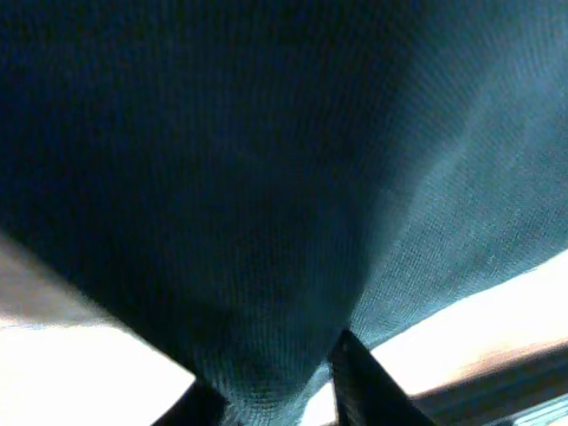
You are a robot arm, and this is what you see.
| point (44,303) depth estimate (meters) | 0.071 |
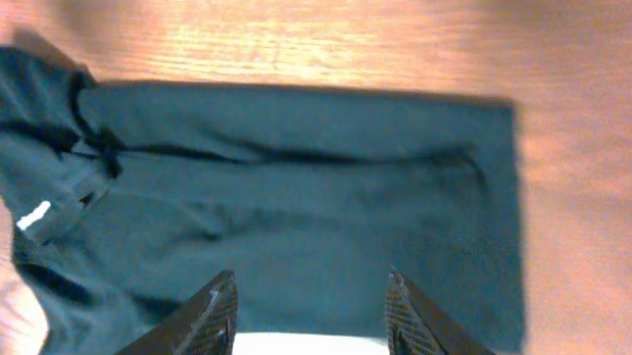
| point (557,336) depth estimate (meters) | 0.295 |
